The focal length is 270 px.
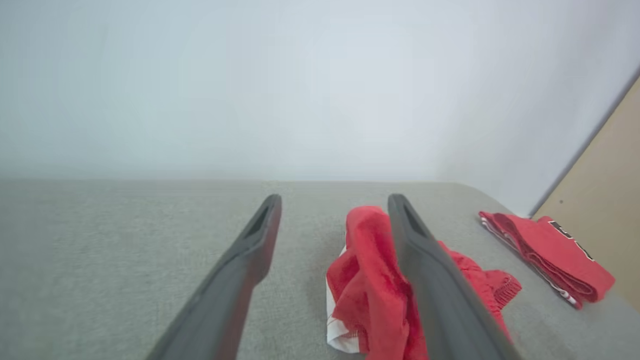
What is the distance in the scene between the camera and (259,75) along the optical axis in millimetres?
446

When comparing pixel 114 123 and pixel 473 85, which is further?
pixel 473 85

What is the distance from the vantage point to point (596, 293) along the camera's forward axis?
0.283 metres

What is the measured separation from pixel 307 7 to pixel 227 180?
30.3 centimetres

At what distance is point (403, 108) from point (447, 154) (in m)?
0.236

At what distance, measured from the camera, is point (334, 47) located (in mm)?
467

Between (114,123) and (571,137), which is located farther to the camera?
(571,137)

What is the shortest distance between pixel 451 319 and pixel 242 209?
24.9cm

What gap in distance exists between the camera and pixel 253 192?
1.026 ft

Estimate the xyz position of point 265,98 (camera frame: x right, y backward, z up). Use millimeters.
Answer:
(-95, -470, 141)

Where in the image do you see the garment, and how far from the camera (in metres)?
[370, 276], 0.161 metres

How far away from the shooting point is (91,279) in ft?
0.569

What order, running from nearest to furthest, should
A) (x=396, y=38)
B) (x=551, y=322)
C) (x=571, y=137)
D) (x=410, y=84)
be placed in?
(x=551, y=322) < (x=396, y=38) < (x=410, y=84) < (x=571, y=137)

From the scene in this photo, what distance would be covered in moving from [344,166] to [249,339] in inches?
18.91

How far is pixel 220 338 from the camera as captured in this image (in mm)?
59

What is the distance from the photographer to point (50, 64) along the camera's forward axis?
338 millimetres

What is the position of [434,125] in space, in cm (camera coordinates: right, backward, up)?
(28.6, -65.2, 13.6)

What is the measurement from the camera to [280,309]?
192 mm
